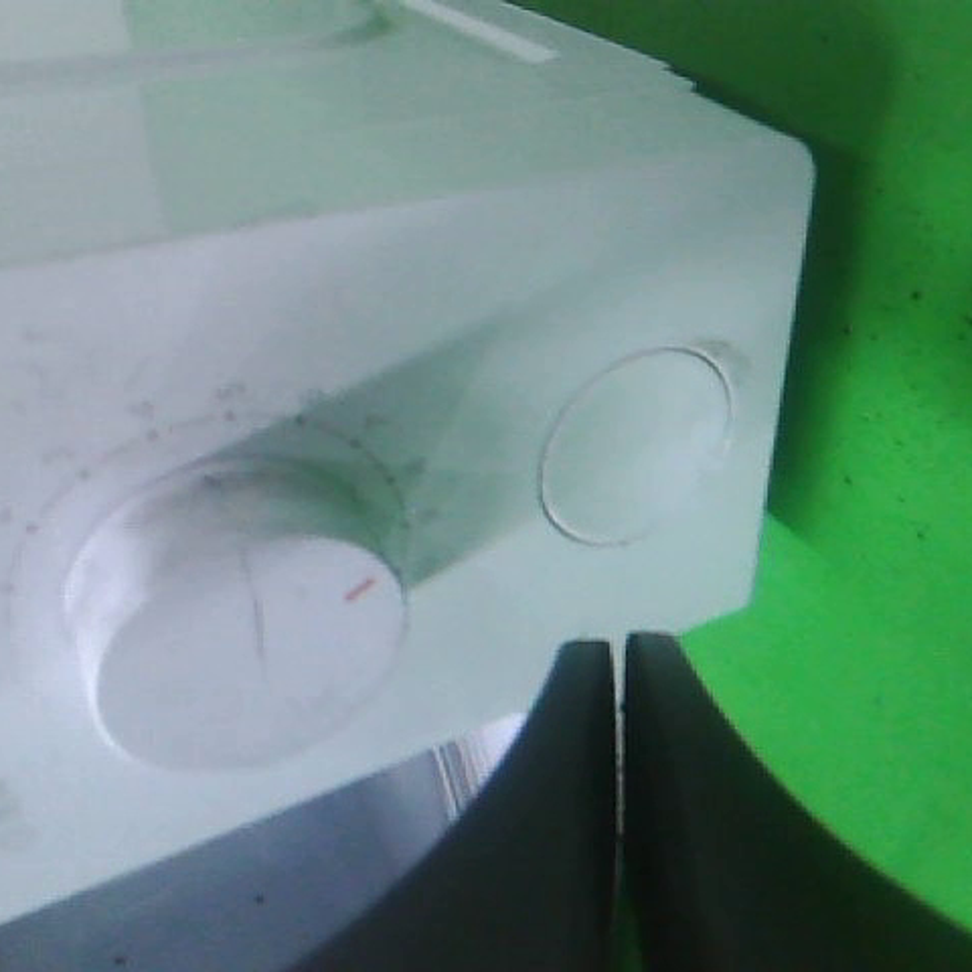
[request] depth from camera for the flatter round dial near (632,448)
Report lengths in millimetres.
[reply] The flatter round dial near (632,448) sits about 148 millimetres away.
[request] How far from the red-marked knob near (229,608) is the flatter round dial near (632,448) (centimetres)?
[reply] Estimated: 6.1 centimetres.
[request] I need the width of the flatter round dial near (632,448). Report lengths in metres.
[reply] The flatter round dial near (632,448): about 0.033 metres.
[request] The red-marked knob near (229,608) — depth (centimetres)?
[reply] I'd say 11.2 centimetres.
